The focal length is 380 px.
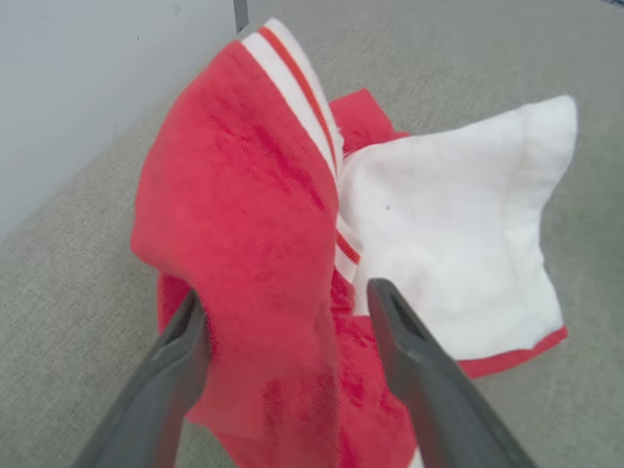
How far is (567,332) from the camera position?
0.210 metres

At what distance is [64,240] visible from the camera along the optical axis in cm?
22.6

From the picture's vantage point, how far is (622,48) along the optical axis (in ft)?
1.211

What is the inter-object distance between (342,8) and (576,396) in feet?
1.234

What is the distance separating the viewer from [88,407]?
177 mm

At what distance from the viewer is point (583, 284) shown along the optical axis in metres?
0.226

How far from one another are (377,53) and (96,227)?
0.881ft

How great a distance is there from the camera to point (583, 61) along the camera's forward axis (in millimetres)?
350

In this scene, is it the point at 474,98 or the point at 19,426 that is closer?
the point at 19,426

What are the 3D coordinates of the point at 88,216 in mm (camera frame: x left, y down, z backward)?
(143, -11, -236)

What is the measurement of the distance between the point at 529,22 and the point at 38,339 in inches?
19.43

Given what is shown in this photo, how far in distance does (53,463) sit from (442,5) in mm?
487

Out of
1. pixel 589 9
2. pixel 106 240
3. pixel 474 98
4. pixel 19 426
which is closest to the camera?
pixel 19 426

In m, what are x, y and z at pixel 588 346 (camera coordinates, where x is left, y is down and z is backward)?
(-0.149, 0.061, -0.208)

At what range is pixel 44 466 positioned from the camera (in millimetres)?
163

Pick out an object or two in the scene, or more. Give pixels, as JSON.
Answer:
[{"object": "red garment", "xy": [257, 222]}]

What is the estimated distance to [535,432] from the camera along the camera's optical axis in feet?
0.598

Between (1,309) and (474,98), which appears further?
(474,98)
